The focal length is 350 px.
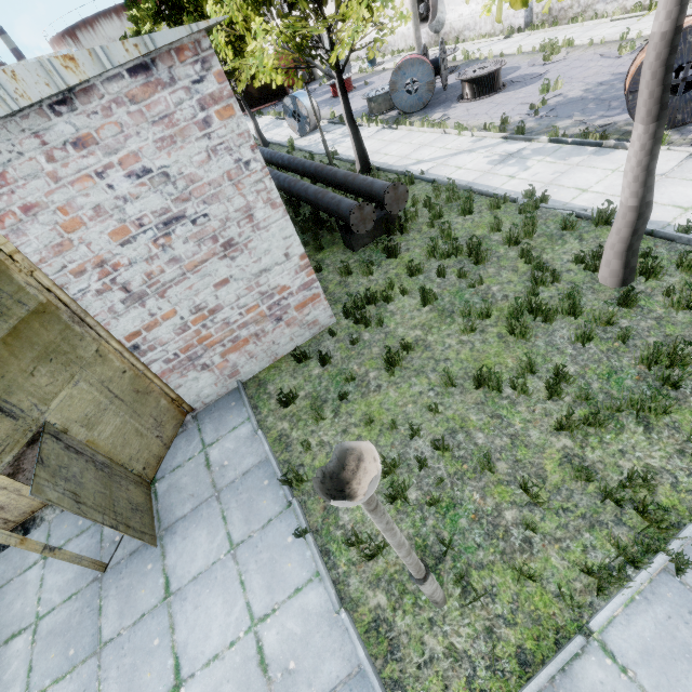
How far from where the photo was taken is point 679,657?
3.01 meters

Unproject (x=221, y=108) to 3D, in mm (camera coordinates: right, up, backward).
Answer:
(-1709, 3247, -4734)

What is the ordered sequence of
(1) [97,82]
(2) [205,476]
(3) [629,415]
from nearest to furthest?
(1) [97,82] < (3) [629,415] < (2) [205,476]

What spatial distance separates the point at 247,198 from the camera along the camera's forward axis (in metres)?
5.47

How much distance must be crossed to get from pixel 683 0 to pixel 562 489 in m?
5.38

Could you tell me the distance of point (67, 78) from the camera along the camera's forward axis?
12.3 feet

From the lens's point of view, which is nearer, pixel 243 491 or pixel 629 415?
pixel 629 415

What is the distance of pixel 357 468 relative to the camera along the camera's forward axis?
5.54 feet

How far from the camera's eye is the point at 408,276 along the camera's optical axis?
794 cm

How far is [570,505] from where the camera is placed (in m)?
4.01

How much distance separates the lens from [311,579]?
4.32 m

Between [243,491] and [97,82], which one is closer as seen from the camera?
[97,82]

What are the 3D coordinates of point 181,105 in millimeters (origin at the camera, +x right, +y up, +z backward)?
(-2148, 3134, -4508)

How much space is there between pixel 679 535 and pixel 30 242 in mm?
8109

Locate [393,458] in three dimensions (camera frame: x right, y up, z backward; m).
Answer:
(0.64, -1.54, -4.73)

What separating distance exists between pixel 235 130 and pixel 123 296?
2.98 meters

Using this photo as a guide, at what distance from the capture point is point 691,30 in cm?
744

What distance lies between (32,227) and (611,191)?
34.9 ft

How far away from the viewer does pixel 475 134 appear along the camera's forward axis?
40.0 feet

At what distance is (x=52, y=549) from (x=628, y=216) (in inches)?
368

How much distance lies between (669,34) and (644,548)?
5.48 m

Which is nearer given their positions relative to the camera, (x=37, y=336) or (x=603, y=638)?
(x=603, y=638)

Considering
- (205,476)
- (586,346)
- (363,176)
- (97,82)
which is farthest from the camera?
(363,176)
